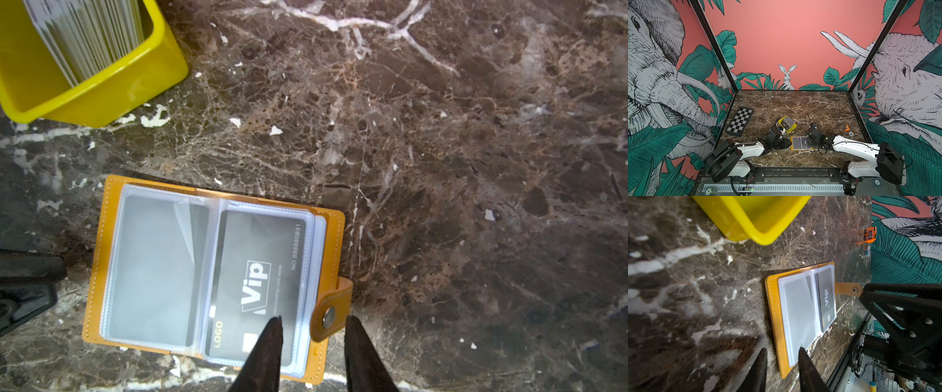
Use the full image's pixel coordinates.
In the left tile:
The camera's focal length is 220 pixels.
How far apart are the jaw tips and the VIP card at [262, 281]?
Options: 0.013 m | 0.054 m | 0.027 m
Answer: 0.054 m
